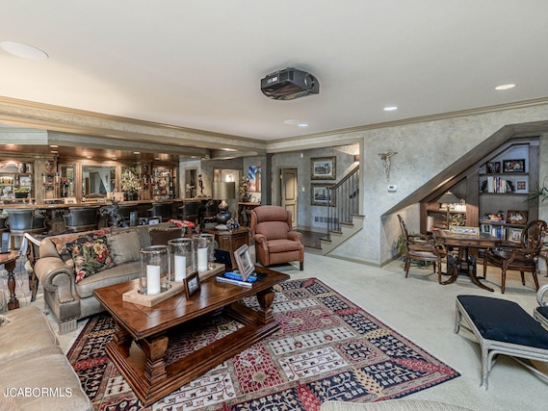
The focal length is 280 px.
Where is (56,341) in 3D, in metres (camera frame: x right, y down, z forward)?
(-1.41, 0.88, 1.83)

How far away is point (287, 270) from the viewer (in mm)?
4700

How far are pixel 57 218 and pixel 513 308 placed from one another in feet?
25.5

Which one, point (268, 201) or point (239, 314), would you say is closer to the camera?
point (239, 314)

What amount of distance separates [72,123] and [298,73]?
3.26 metres

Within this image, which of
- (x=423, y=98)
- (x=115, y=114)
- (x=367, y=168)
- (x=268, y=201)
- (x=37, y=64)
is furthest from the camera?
(x=268, y=201)

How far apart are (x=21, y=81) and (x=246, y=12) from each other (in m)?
2.61

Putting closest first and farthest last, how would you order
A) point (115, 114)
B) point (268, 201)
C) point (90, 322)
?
1. point (90, 322)
2. point (115, 114)
3. point (268, 201)

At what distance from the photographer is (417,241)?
4829mm

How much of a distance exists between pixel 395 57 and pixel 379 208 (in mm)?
3013

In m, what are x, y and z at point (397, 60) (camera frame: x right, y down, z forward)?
(1.02, -1.20, 2.35)

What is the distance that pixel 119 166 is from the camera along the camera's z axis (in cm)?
917

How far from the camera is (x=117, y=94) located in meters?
3.20

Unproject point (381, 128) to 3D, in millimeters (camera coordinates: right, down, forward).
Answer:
(1820, -1299, 4791)

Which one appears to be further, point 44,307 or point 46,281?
point 44,307

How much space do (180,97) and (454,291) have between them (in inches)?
169

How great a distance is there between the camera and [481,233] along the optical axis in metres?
4.38

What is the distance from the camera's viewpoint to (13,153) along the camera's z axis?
7.29 metres

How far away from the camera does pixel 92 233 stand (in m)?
3.44

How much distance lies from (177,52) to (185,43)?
0.17 m

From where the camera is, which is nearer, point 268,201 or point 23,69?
point 23,69

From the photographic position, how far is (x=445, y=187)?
561 centimetres

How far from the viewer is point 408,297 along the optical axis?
3.57m
